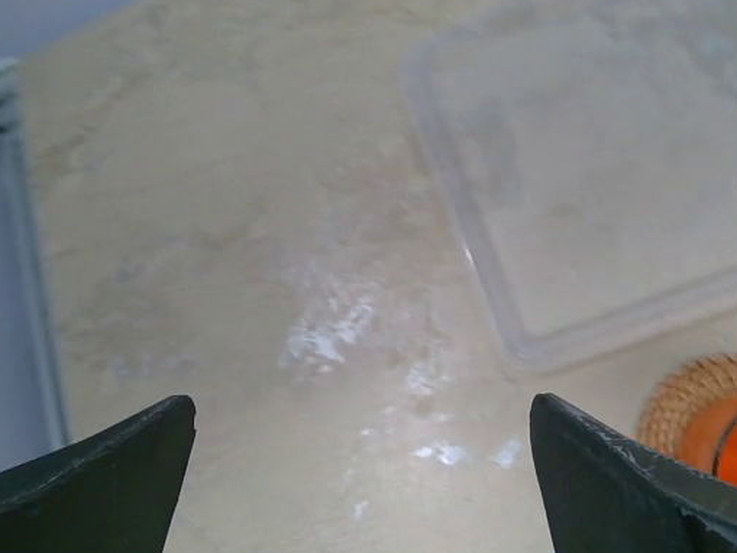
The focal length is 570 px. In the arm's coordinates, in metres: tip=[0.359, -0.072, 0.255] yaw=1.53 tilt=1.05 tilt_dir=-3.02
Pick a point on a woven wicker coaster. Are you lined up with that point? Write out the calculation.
Woven wicker coaster: at (714, 378)
Going straight down, the gripper lands at: (470, 417)
Gap right in the picture ≈ 0.148 m
Gap up in the picture ≈ 0.022 m
Picture right, in the arm's axes = (cos(yaw), sin(yaw)) = (cos(1.53), sin(1.53)) = (0.041, 0.999)
Picture up, in the arm's axes = (-sin(yaw), cos(yaw)) = (-0.999, 0.041)
Move = gap right · picture right + gap up · picture up = 0.148 · (0.041, 0.999) + 0.022 · (-0.999, 0.041) = (-0.016, 0.149) m
New position = tip + move = (0.359, -0.072) + (-0.016, 0.149) = (0.343, 0.077) m
Distance to move = √((-0.016)² + 0.149²) = 0.150 m
Lined up (within 0.02 m)? 0.150 ≥ 0.02, so no
